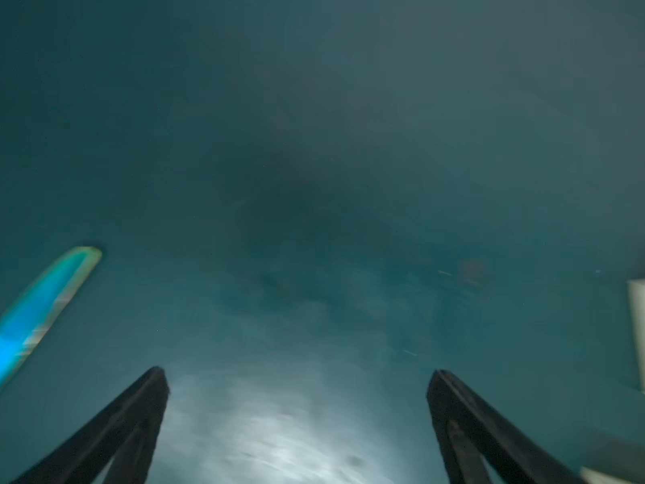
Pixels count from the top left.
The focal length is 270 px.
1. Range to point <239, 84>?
168 millimetres
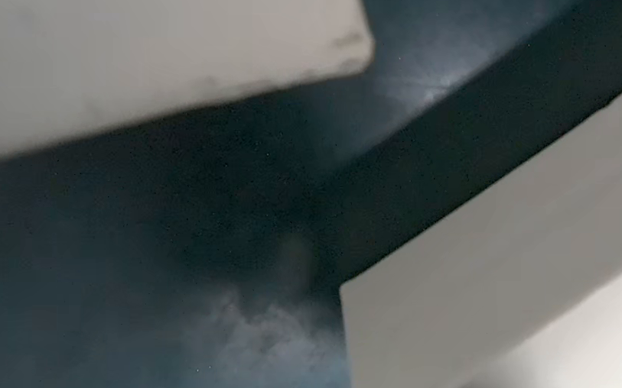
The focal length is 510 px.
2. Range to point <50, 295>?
110 millimetres
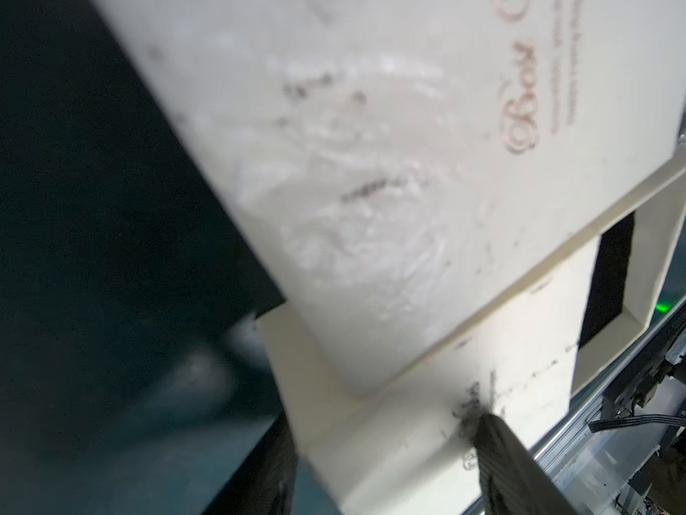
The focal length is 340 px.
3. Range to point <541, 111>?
47 millimetres
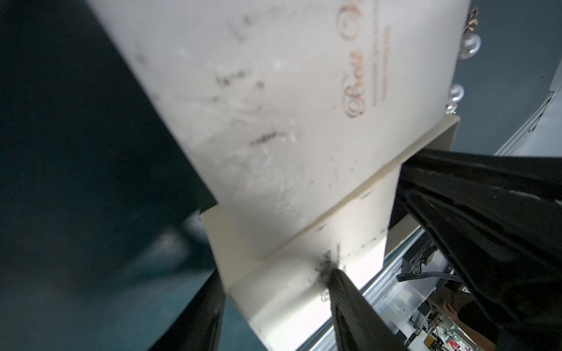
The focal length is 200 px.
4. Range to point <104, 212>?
69 millimetres
